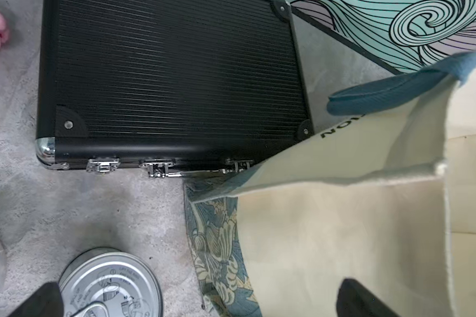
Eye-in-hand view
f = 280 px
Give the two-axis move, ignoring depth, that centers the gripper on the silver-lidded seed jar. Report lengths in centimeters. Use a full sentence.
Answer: Lining the jaws up with the silver-lidded seed jar requires a translation of 6 centimetres left and 9 centimetres down.
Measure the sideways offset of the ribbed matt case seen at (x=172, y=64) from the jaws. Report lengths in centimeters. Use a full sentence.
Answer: Taken left-right from the claw, the ribbed matt case is located 3 centimetres left.
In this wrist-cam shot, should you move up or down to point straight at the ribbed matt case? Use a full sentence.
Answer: To face the ribbed matt case head-on, the arm should shift in its camera frame up.
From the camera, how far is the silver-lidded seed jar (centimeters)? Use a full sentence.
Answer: From the lens, the silver-lidded seed jar is about 19 centimetres away.
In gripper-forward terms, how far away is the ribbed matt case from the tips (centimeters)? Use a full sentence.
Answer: In the pointing direction, the distance still to close between the jaws and the ribbed matt case is 21 centimetres.
